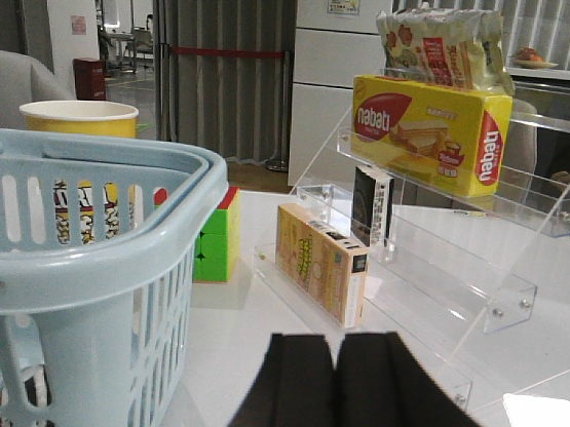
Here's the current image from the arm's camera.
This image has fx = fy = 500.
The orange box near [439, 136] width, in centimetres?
about 9.1 centimetres
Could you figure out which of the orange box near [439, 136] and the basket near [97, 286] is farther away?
the orange box
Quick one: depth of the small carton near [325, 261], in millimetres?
about 507 millimetres
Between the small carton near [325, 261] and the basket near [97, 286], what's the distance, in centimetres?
about 32.3 centimetres
